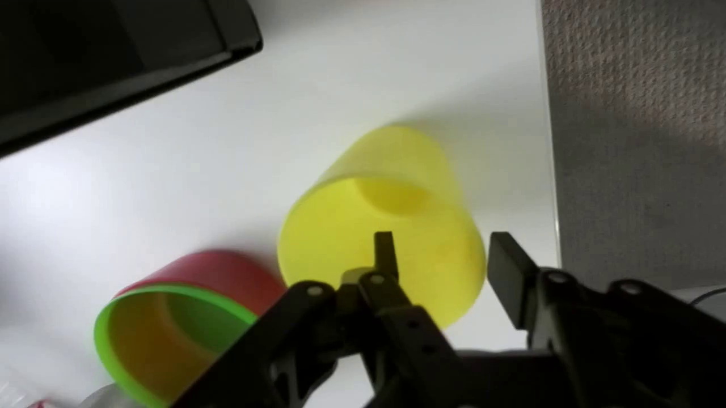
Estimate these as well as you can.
Q1. Tell me the distance between the camera and the yellow-green bowl seen at 195,323.
A: 767 millimetres
B: 476 millimetres
C: 296 millimetres
A1. C

Q2. Tell me the distance between the camera and the magenta-pink bowl seen at 222,272.
A: 389 millimetres
B: 234 millimetres
A2. B

Q3. Tell me the distance between the camera and the spot at pixel 127,191.
A: 255 millimetres
B: 114 millimetres
C: 171 millimetres
A3. A

